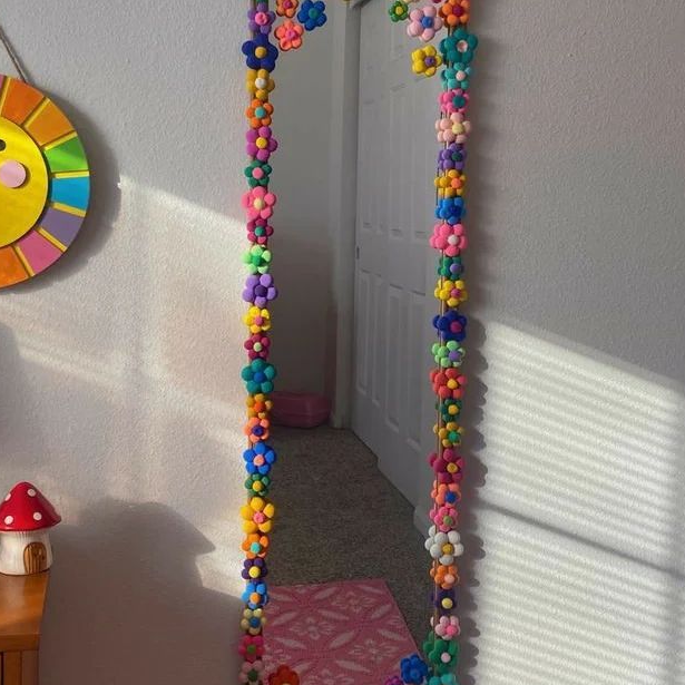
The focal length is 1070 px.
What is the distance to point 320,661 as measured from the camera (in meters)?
2.03

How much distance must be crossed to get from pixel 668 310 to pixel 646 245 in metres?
0.14

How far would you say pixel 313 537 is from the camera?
200 cm

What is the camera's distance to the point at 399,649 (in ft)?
6.74

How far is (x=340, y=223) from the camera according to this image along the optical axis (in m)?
1.97

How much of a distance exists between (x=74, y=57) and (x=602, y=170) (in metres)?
1.00

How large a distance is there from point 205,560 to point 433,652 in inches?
18.7

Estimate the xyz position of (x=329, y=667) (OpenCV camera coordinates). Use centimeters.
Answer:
(-3, 62, 203)

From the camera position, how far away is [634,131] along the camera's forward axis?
207 centimetres

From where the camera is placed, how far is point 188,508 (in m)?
1.96

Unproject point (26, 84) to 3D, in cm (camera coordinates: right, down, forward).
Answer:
(-53, -43, 180)

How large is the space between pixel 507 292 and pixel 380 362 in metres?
0.28

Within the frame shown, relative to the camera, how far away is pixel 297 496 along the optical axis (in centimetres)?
199

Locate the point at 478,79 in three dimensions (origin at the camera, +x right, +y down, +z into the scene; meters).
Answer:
(0.25, -0.48, 1.98)

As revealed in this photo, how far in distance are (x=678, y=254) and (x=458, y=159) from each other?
505mm

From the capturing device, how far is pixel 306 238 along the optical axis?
1.96 meters

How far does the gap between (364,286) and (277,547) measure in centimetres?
51

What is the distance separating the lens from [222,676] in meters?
1.99
